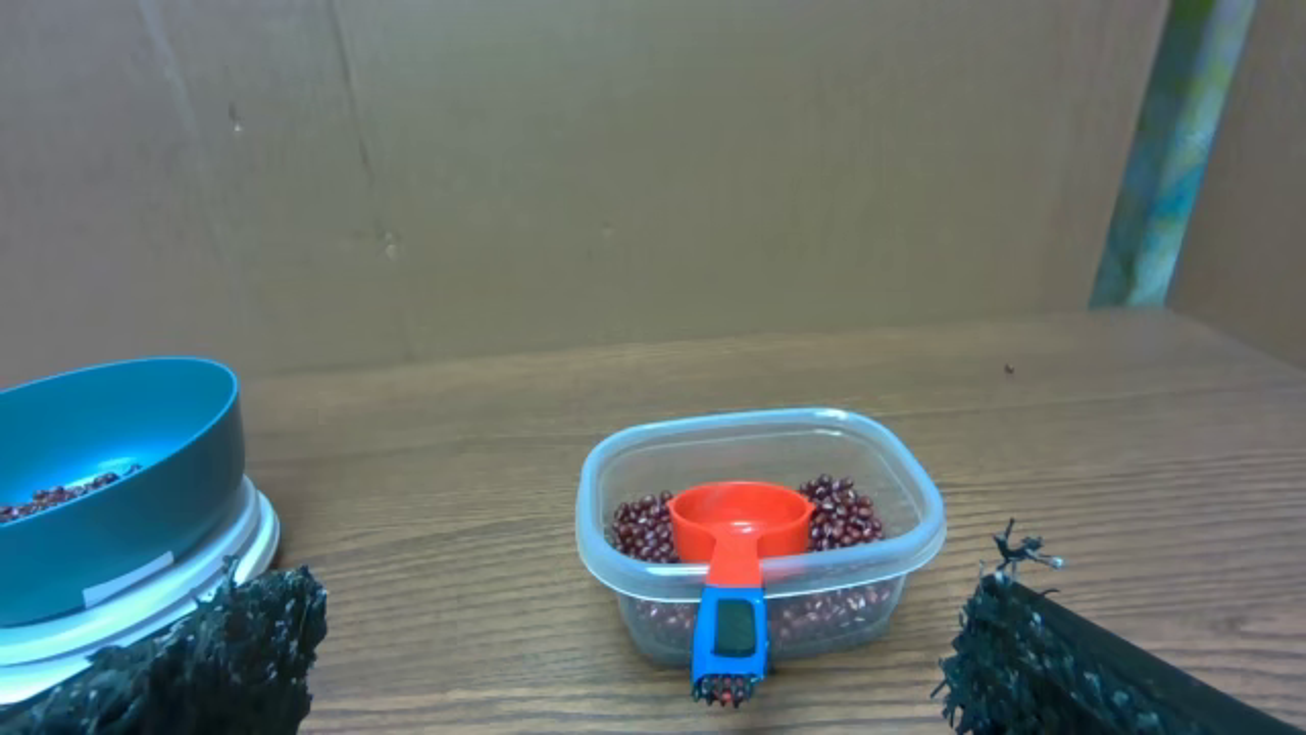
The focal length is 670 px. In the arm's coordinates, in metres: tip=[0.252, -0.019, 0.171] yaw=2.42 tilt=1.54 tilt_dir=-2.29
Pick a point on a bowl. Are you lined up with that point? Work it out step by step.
Bowl: pixel (111, 417)
Spot straight below the gripper: below the picture
Offset right in the picture ≈ -0.334 m
Offset up in the picture ≈ 0.267 m
Picture right, in the arm's axes = (cos(yaw), sin(yaw)) = (cos(2.42), sin(2.42)) = (-0.751, 0.661)
Picture up, in the arm's axes = (-sin(yaw), cos(yaw)) = (-0.661, -0.751)
Move = offset right × picture right + offset up × picture up = -0.334 × (-0.751, 0.661) + 0.267 × (-0.661, -0.751) = (0.074, -0.421) m
Target = tip + move = (0.252, -0.019) + (0.074, -0.421) = (0.326, -0.440) m
Length of the move = √(0.074² + (-0.421)²) = 0.427 m
Lined up (within 0.02 m)? 0.427 ≥ 0.02, so no
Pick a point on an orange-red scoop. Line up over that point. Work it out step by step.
Orange-red scoop: pixel (737, 513)
Spot straight below the gripper: below the picture
Offset right in the picture ≈ 0.034 m
Offset up in the picture ≈ 0.195 m
Picture right, in the arm's axes = (cos(yaw), sin(yaw)) = (cos(2.42), sin(2.42)) = (-0.751, 0.661)
Picture up, in the arm's axes = (-sin(yaw), cos(yaw)) = (-0.661, -0.751)
Move = offset right × picture right + offset up × picture up = 0.034 × (-0.751, 0.661) + 0.195 × (-0.661, -0.751) = (-0.154, -0.124) m
Target = tip + move = (0.252, -0.019) + (-0.154, -0.124) = (0.098, -0.143) m
Length of the move = √((-0.154)² + (-0.124)²) = 0.198 m
Lined up before the move (within 0.02 m)? 0.198 ≥ 0.02, so no
